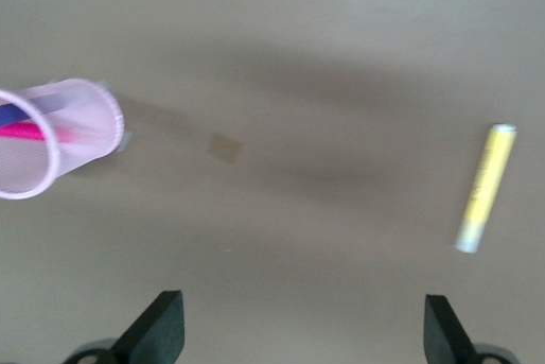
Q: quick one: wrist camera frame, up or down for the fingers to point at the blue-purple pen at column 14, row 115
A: up
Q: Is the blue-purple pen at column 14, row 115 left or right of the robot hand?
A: left
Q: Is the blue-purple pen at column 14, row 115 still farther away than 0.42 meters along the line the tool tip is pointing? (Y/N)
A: N
